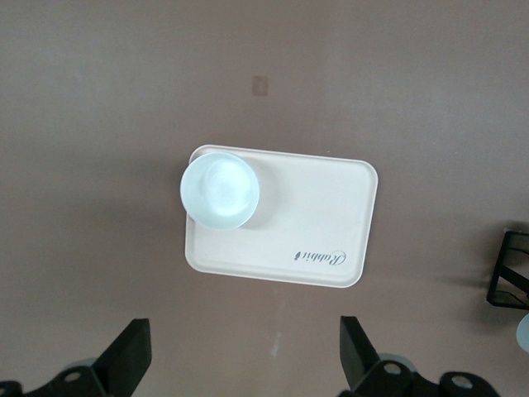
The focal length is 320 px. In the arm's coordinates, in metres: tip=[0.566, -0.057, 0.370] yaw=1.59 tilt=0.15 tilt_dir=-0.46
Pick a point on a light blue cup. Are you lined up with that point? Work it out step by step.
Light blue cup: at (219, 185)
Going straight down, the gripper lands at: (276, 188)
Error right in the image: about -0.094 m
Error up in the image: about 0.009 m
Image right, in the arm's axes = (cos(yaw), sin(yaw)) = (cos(1.59), sin(1.59)) = (-0.019, 1.000)
Image up, in the arm's axes = (-sin(yaw), cos(yaw)) = (-1.000, -0.019)
Move = error right * image right + error up * image up = -0.094 * (-0.019, 1.000) + 0.009 * (-1.000, -0.019) = (-0.007, -0.094) m
New position = tip + move = (0.566, -0.057) + (-0.007, -0.094) = (0.559, -0.151) m
Distance to move = sqrt((-0.007)^2 + (-0.094)^2) = 0.094 m
Lined up (within 0.02 m)? 0.094 >= 0.02, so no
